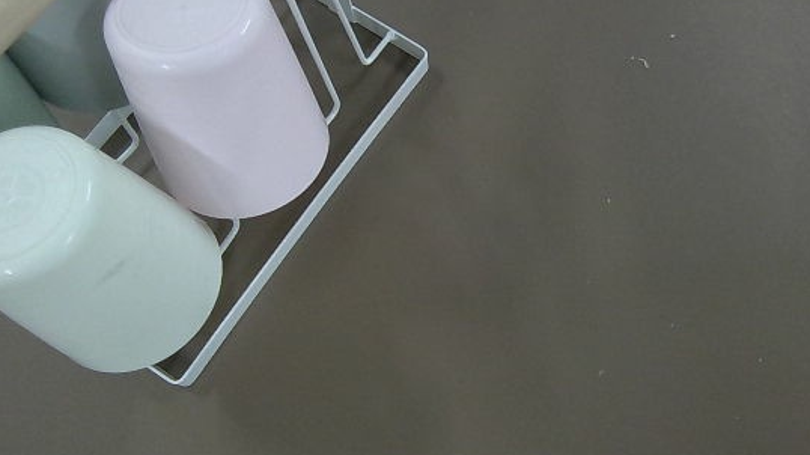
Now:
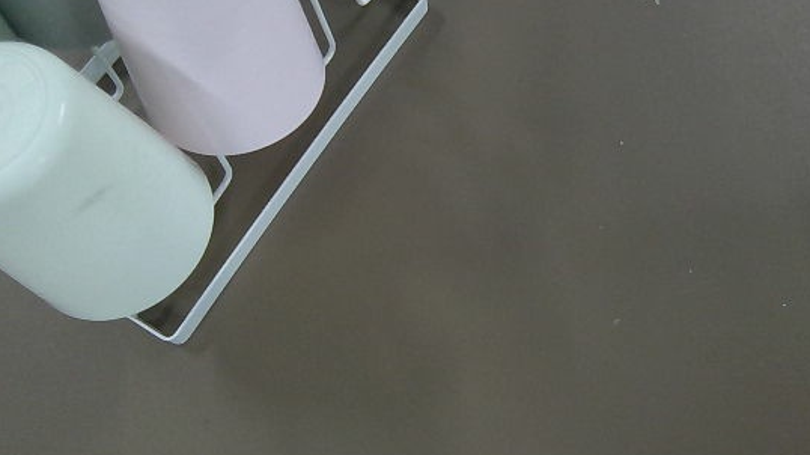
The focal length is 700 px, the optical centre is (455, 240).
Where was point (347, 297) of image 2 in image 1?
[345, 345]
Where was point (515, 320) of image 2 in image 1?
[504, 369]
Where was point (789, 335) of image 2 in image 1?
[765, 389]
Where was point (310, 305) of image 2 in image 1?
[311, 351]
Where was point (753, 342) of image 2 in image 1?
[730, 395]
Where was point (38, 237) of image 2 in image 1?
[63, 305]
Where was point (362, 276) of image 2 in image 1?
[360, 324]
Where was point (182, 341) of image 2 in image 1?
[189, 383]
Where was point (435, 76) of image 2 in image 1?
[434, 133]
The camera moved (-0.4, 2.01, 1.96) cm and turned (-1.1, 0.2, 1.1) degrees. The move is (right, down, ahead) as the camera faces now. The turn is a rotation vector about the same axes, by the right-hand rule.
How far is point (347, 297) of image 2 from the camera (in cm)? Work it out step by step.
Same point in image 1: (345, 345)
Lens distortion: small
Corrected for the turn = (345, 345) rotated by (1.1, -0.2, -1.1) degrees = (345, 333)
Shift in y = 333 - 297 = 36 px
Pixels from centre = 333 - 240 = 93 px
Depth = (focal length × move down - pixels from centre × move ahead) / shift = (700 × 2.01 - 93 × 1.96) / 36 = (1407 - 182.28) / 36 = 1224.72 / 36 = 34.0 cm
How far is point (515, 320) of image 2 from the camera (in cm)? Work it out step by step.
Same point in image 1: (504, 369)
Lens distortion: small
Corrected for the turn = (504, 369) rotated by (1.1, -0.2, -1.1) degrees = (504, 354)
Shift in y = 354 - 320 = 34 px
Pixels from centre = 354 - 240 = 114 px
Depth = (focal length × move down - pixels from centre × move ahead) / shift = (700 × 2.01 - 114 × 1.96) / 34 = (1407 - 223.44) / 34 = 1183.56 / 34 = 34.8 cm
